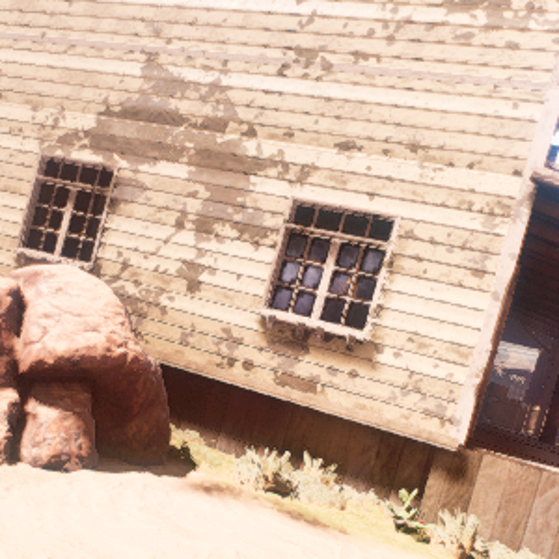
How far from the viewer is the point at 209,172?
817cm

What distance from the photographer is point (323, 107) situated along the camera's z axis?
785cm

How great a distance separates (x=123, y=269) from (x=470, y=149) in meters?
4.66

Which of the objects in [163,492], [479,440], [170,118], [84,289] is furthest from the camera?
[170,118]

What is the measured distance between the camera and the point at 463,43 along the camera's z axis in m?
7.47

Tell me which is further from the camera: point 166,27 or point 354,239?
point 166,27

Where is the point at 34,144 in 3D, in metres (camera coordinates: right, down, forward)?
(-3.67, -1.94, 9.16)

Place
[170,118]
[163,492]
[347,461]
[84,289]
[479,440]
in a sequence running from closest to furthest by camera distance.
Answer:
1. [163,492]
2. [84,289]
3. [347,461]
4. [479,440]
5. [170,118]

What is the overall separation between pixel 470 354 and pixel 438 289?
2.71 ft

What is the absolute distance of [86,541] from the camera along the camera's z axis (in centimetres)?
358

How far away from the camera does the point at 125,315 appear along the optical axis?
20.4 ft

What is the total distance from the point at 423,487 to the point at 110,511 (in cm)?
389

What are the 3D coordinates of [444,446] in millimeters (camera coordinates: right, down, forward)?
(1832, 1888, 6521)

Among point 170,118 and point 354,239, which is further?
point 170,118

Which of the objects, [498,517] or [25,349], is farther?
[498,517]

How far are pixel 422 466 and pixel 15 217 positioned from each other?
6.80m

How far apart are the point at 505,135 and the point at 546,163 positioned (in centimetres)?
55

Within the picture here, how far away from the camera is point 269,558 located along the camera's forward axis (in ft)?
13.6

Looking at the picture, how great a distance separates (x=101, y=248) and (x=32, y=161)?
6.15 ft

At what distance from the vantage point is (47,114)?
9.16 metres

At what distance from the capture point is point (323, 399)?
702 centimetres

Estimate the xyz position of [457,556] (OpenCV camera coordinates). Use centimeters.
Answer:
(170, 267, 545)

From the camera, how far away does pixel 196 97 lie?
8426 millimetres
